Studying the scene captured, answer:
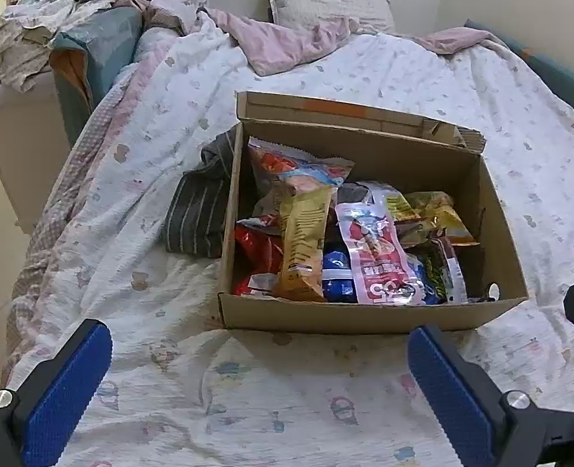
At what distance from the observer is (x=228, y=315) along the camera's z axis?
278 mm

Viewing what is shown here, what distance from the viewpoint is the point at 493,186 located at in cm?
33.6

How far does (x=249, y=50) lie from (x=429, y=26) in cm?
139.9

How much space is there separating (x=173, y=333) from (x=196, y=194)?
0.163 m

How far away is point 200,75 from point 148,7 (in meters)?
0.350

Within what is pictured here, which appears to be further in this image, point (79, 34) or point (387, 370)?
point (79, 34)

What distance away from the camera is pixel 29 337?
289mm

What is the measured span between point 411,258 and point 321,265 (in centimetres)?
11.0

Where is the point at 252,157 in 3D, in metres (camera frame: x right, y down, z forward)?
(-0.035, -0.077, 0.345)

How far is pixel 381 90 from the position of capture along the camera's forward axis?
752mm

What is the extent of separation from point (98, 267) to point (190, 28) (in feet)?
2.256

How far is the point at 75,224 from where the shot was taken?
14.28 inches

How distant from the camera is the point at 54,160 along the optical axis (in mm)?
703

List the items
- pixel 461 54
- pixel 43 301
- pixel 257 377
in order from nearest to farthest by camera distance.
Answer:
pixel 257 377 < pixel 43 301 < pixel 461 54

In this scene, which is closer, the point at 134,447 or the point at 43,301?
the point at 134,447

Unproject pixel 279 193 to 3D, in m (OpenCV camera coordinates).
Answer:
(-0.007, -0.039, 0.340)

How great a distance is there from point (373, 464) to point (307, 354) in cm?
11.8

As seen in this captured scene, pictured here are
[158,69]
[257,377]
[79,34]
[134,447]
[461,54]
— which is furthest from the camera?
[461,54]

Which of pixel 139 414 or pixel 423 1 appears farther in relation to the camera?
pixel 423 1

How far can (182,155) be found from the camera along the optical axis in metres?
0.510

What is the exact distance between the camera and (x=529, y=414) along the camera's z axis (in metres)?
0.056

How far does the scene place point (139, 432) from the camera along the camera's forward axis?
0.231 m

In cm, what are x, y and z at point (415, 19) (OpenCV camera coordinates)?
(73.8, -116.6, 158.4)
